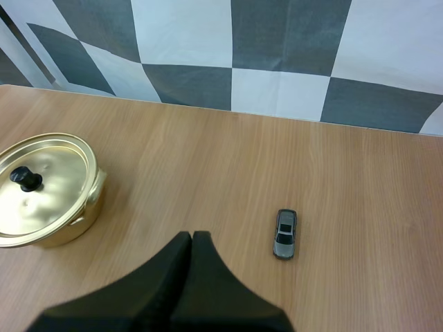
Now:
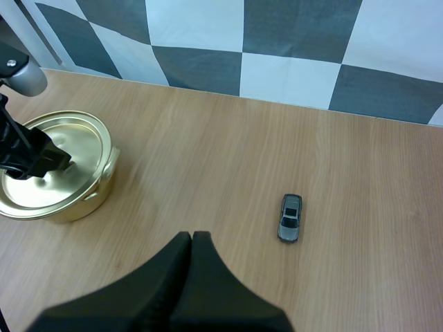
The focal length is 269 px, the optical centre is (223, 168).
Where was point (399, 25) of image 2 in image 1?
[384, 39]
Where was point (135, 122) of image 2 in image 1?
[127, 140]
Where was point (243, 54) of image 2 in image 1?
[233, 69]
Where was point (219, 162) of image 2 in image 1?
[212, 178]
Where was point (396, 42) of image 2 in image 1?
[383, 55]
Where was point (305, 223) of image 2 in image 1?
[301, 239]
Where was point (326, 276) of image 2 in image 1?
[323, 293]
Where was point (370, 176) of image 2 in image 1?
[364, 187]
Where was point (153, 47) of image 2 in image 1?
[143, 65]
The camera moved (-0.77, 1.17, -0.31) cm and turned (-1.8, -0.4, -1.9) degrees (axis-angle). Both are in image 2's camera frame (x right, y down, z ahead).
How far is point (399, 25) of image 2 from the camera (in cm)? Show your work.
Match in image 1: (384, 39)
Lens distortion: small
Without the rotation = (384, 39) rotated by (1.8, 0.4, 1.9) degrees = (394, 33)
Disparity in y = 33 - 25 = 8 px, too small to triangulate
Estimated depth ≈ 33.2 cm
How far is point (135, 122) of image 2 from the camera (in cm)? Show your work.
Match in image 1: (127, 140)
Lens distortion: small
Without the rotation = (127, 140) rotated by (1.8, 0.4, 1.9) degrees = (130, 128)
Disparity in y = 128 - 122 = 6 px, too small to triangulate
Estimated depth ≈ 46.7 cm
